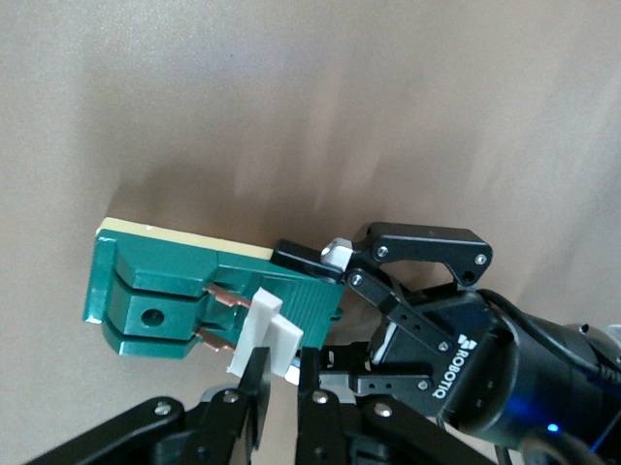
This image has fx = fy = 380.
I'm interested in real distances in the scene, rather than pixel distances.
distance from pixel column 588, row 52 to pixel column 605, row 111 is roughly 4.3 centimetres
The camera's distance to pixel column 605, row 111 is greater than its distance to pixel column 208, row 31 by 7.6 centimetres.
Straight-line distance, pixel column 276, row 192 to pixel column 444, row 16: 12.4 centimetres.
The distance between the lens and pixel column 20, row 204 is 16.6 centimetres.
